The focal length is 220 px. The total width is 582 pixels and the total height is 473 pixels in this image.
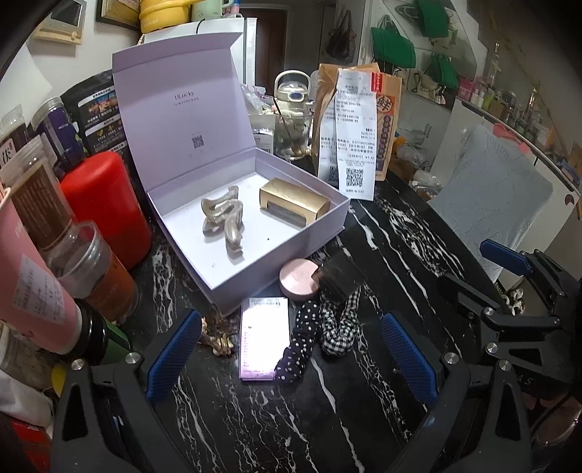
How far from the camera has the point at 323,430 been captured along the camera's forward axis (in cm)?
15.8

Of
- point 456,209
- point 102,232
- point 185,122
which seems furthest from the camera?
point 456,209

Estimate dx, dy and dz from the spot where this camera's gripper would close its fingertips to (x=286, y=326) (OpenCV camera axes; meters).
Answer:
(-0.003, 0.047, 0.086)

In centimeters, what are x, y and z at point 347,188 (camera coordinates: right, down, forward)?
(10.4, -10.3, 38.1)

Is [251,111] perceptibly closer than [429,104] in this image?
Yes

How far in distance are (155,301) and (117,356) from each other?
0.092 metres

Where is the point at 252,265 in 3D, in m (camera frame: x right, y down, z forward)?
(-0.037, 0.019, 0.217)

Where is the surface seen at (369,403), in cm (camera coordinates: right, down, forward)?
(8.0, 16.0, 17.5)

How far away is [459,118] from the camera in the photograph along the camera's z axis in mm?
1076

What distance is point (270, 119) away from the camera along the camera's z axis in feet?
1.365

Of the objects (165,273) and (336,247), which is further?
(336,247)

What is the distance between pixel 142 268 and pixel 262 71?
390.0 centimetres

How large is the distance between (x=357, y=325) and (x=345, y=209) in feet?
0.528

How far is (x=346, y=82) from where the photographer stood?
310 mm

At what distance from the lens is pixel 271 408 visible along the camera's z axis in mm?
172

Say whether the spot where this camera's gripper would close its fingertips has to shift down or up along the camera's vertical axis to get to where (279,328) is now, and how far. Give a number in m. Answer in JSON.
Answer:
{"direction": "down", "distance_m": 0.048}

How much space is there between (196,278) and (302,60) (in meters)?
3.555

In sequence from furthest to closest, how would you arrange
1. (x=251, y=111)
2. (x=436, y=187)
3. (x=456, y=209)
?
(x=436, y=187) > (x=456, y=209) > (x=251, y=111)

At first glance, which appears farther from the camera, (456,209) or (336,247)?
(456,209)

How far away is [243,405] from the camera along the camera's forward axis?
6.77 inches

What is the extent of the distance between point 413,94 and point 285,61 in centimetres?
226.7

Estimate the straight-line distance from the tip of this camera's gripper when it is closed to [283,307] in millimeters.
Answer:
105

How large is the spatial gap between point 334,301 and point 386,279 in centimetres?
10.8

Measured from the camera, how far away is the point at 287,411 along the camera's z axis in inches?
6.74

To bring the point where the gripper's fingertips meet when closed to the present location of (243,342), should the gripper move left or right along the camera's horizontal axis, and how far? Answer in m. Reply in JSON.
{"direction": "left", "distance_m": 0.045}

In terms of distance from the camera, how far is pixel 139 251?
262mm

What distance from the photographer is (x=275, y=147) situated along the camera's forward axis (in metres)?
0.484
